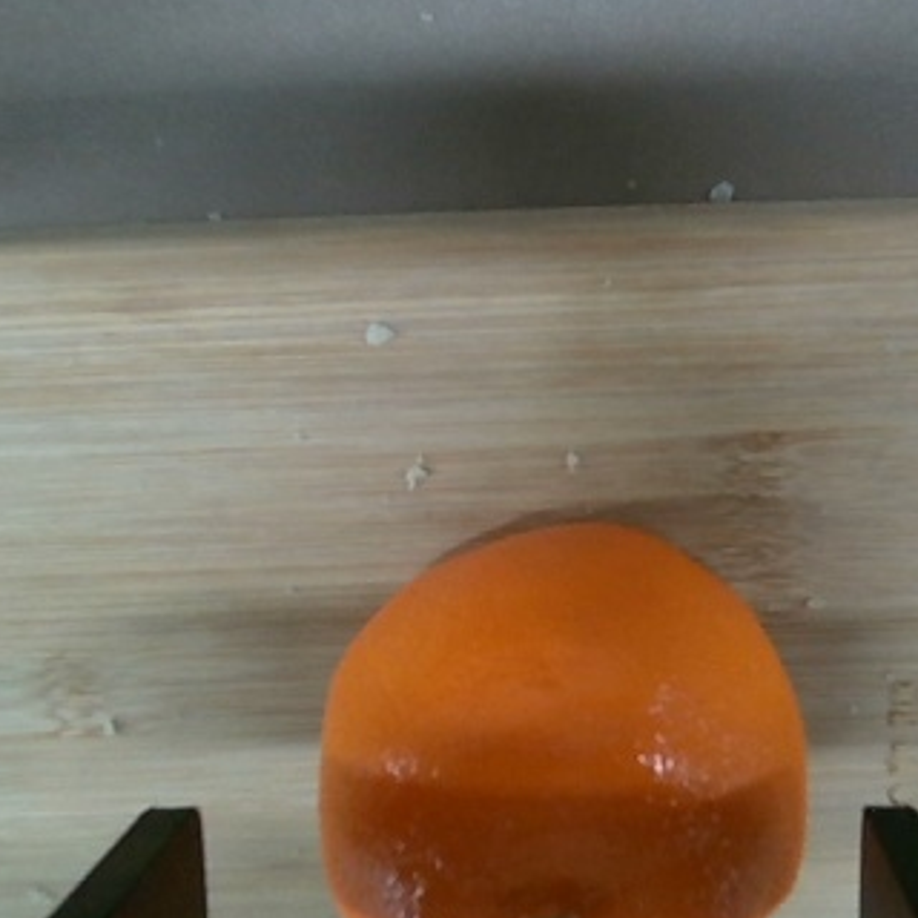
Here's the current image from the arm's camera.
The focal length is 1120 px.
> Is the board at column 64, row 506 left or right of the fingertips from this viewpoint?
left
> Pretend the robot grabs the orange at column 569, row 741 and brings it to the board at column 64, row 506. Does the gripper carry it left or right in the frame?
left
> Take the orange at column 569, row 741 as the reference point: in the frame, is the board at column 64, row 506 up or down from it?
up
